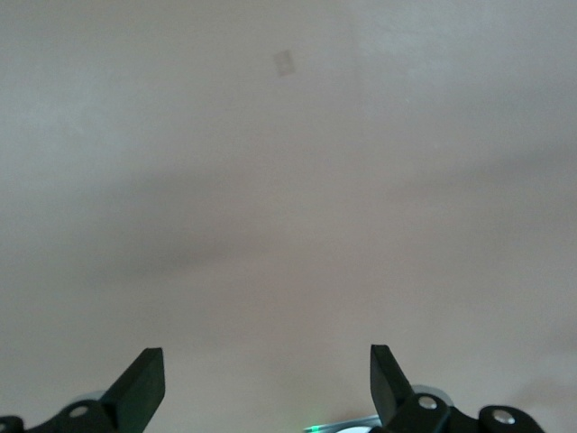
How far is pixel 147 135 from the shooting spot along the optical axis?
1.591 ft

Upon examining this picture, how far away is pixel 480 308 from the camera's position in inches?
23.51

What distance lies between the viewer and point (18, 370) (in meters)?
0.601

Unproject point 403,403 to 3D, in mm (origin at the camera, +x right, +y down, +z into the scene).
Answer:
(35, 58, 109)

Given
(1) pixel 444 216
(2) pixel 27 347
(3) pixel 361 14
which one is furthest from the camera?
(2) pixel 27 347

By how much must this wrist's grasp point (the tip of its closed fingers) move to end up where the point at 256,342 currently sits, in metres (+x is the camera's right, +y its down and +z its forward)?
(-0.050, 0.148, 0.438)

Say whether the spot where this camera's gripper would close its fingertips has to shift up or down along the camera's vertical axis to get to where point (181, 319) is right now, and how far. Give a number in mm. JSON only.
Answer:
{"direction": "down", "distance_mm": 104}

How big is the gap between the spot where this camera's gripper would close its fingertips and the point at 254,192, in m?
0.370

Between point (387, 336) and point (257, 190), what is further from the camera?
point (387, 336)

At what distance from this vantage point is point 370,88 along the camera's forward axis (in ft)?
1.561

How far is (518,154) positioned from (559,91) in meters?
0.096

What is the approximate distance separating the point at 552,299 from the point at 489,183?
254mm

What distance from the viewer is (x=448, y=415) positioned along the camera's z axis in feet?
0.324

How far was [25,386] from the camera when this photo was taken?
2.010 ft

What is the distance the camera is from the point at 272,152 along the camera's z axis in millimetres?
499

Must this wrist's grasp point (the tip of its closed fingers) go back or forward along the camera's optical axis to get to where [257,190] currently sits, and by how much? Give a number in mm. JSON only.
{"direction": "forward", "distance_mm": 352}

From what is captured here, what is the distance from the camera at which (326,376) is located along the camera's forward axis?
631 mm

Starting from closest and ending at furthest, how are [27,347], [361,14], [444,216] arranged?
[361,14], [444,216], [27,347]

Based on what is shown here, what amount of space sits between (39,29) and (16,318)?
444mm

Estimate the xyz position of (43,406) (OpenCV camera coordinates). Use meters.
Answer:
(-0.448, 0.336, 0.628)

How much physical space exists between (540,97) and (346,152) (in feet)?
0.924

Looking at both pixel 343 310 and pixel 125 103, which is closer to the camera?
pixel 125 103

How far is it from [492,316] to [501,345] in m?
0.069

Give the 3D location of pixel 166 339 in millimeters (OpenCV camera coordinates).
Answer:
(-213, 203, 593)

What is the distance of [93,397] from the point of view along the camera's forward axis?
0.627 m

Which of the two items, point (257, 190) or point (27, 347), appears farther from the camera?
point (27, 347)

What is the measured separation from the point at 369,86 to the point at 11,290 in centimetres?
63.2
